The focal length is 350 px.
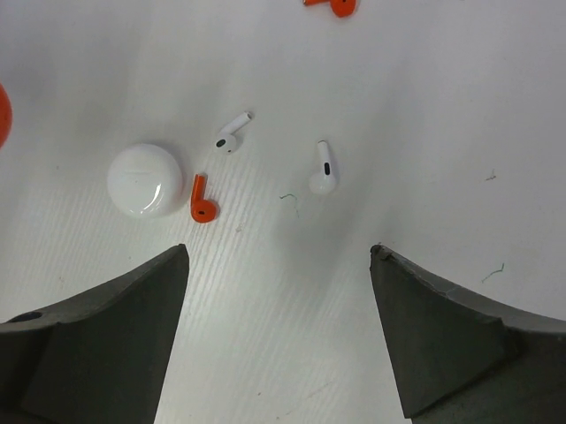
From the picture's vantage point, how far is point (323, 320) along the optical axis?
8.91 inches

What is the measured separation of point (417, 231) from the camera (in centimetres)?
21.5

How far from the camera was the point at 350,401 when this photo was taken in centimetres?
22.7

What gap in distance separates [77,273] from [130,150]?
102 millimetres

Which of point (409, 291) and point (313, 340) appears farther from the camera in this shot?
point (313, 340)

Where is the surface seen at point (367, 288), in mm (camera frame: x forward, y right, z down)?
(221, 54, 48)

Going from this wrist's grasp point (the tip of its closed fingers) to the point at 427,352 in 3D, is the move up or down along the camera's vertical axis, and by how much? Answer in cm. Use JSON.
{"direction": "down", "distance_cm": 2.0}

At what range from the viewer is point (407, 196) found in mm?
215

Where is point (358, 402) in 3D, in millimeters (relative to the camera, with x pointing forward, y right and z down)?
(227, 50, 125)

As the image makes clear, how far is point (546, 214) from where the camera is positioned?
20.5 cm

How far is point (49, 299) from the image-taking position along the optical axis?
0.823 ft

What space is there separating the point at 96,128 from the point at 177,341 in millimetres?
159

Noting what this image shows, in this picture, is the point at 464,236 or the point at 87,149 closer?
the point at 464,236

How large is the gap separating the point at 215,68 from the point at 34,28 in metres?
0.135

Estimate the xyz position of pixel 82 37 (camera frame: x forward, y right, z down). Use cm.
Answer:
(23.5, -13.8, -12.1)

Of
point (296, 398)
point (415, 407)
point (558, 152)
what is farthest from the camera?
point (296, 398)

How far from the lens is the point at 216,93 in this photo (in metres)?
0.226

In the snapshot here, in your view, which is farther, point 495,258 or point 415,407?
point 495,258

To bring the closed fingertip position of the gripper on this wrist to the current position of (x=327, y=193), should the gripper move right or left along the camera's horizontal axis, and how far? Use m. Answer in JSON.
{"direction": "right", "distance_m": 0.029}

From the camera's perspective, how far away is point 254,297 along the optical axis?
0.231 m

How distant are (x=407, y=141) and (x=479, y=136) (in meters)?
0.043

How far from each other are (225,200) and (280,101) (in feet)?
0.243

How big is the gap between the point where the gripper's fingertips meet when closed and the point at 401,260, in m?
0.052

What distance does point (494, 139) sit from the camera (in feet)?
0.677

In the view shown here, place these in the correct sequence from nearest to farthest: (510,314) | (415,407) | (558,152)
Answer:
(510,314), (415,407), (558,152)

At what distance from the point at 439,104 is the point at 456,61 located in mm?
27

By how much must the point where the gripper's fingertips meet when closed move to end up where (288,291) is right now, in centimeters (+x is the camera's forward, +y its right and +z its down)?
(7.9, 0.6, 3.5)
